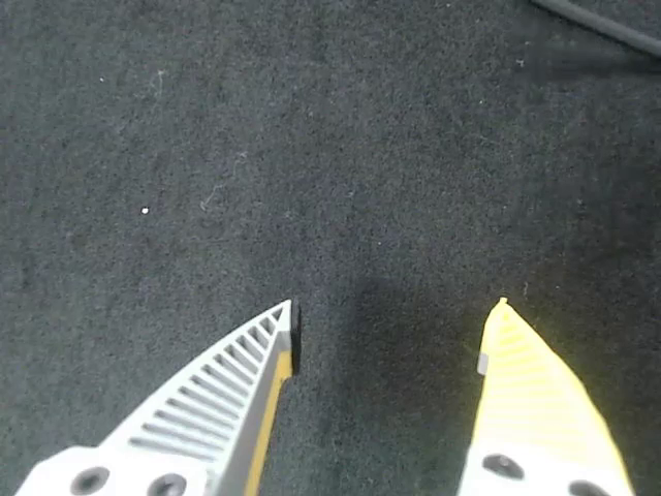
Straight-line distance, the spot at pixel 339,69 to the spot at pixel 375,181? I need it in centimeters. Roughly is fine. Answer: 5 centimeters
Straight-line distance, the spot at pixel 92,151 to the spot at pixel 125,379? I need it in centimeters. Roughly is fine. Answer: 9 centimeters
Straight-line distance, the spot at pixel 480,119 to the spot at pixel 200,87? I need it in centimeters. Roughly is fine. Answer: 11 centimeters
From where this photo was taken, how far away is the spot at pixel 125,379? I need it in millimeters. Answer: 168 millimeters
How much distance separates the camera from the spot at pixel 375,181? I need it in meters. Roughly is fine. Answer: 0.17 meters
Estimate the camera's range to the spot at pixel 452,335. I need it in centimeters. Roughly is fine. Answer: 15 centimeters
